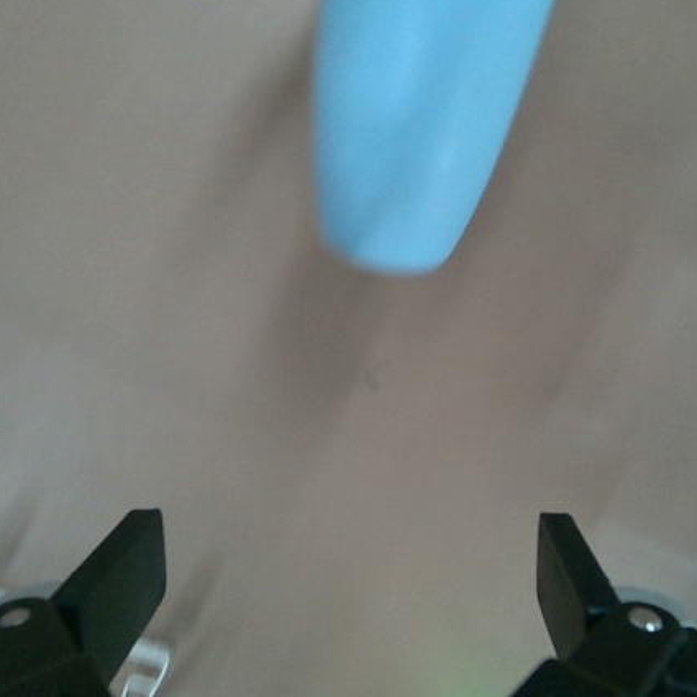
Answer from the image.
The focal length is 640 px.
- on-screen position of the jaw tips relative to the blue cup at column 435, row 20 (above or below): below
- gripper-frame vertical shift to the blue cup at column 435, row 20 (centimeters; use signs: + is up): 15
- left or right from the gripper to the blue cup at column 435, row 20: right
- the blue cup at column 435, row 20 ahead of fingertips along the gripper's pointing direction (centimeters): 4
